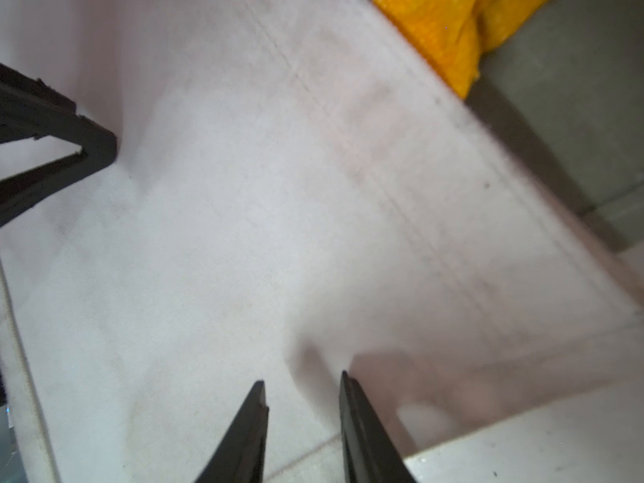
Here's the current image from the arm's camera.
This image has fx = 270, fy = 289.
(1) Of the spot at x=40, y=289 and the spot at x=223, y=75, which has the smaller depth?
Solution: Closer: the spot at x=223, y=75
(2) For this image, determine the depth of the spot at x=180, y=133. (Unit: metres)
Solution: 0.121 metres, roughly.
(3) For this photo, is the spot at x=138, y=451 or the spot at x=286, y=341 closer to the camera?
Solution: It's the spot at x=286, y=341.
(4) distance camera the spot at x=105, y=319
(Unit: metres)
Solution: I'd say 0.143 metres.
